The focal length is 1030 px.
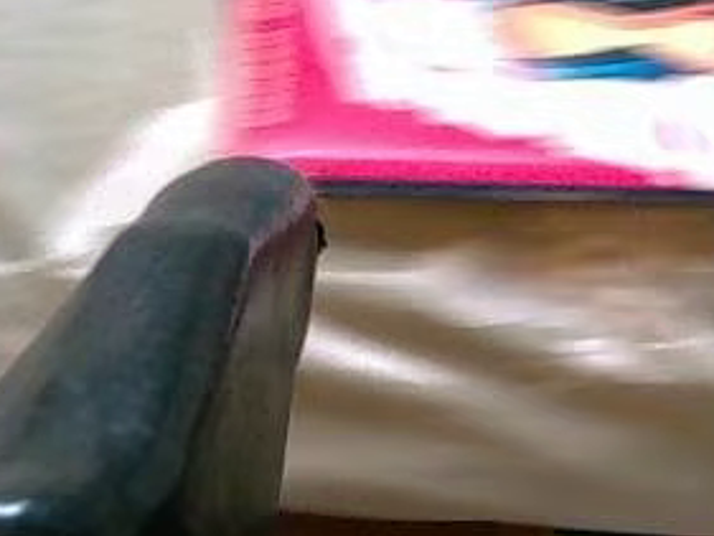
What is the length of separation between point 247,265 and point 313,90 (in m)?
0.172

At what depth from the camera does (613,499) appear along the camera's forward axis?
24.9cm

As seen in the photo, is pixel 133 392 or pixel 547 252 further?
pixel 547 252

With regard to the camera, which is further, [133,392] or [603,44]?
[603,44]

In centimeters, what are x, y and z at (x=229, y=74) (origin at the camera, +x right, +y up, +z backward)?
(-3.0, 4.7, -25.0)

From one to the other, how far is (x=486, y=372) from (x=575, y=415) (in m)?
0.025

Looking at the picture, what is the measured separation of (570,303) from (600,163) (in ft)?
0.117

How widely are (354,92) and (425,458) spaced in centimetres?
9.4

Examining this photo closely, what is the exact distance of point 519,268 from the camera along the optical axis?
0.240 metres

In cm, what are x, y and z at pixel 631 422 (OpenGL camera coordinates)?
(6.8, -3.9, -24.5)

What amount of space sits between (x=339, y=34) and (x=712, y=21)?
87 mm

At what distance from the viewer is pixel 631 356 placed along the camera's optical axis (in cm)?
23.8

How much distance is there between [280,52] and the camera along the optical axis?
244 millimetres

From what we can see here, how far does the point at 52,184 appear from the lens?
0.873 feet

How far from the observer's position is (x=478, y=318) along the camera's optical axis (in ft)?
0.805

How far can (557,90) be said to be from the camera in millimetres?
230

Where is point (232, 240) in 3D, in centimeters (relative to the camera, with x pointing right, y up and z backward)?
(-0.9, 0.2, -7.6)

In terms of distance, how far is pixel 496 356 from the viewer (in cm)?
25.0

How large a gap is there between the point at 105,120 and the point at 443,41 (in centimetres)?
8.8

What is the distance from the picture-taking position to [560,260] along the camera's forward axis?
0.781ft
